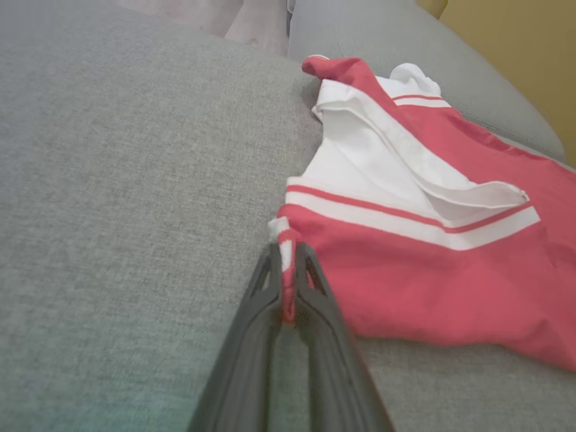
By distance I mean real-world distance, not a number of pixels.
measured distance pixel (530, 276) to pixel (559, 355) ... 4.2cm
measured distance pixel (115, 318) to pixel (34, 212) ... 5.3cm
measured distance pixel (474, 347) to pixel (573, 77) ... 89.1cm
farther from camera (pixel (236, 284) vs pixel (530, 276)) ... Pixel (530, 276)
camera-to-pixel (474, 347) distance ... 12.6cm
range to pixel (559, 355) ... 12.8cm
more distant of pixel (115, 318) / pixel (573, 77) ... Pixel (573, 77)
